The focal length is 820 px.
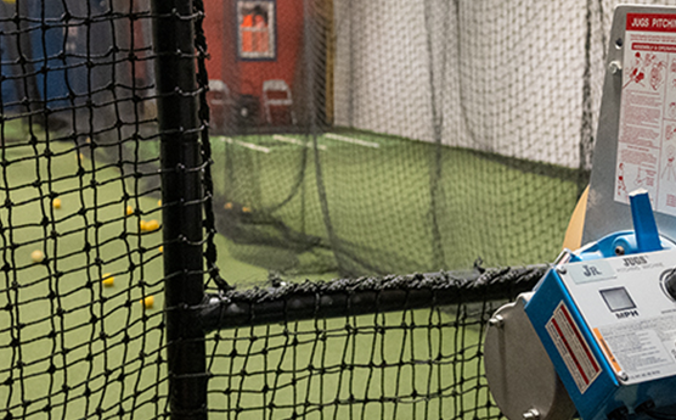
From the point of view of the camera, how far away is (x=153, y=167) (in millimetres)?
6082

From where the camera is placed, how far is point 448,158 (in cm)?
655

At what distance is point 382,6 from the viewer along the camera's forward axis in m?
6.94

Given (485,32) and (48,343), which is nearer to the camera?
(48,343)

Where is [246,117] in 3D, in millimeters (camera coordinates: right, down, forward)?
(-568, -573, 5131)

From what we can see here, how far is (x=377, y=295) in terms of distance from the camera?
130 cm

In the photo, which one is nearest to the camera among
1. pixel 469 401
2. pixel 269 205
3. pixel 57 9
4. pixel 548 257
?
pixel 469 401

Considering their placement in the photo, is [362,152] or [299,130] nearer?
[299,130]

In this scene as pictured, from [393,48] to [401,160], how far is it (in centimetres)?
103

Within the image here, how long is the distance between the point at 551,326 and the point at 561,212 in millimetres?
4952

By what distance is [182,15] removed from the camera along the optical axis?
119cm

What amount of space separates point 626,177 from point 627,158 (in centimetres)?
2

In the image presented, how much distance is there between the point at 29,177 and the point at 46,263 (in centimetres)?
692

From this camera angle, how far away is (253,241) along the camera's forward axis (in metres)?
4.92

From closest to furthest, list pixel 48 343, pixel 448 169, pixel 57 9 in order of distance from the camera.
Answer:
1. pixel 48 343
2. pixel 448 169
3. pixel 57 9

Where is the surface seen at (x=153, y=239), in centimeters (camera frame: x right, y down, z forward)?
(-118, 19, 533)

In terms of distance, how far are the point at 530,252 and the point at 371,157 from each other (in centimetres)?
283

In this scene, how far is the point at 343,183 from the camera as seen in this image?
6.13 m

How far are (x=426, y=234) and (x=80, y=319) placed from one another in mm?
2020

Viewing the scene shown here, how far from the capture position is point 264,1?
223 inches

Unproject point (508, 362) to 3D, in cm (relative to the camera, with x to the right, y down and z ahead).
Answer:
(21, 19, 102)

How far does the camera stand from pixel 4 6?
378 inches

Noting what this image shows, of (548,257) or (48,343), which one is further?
(548,257)
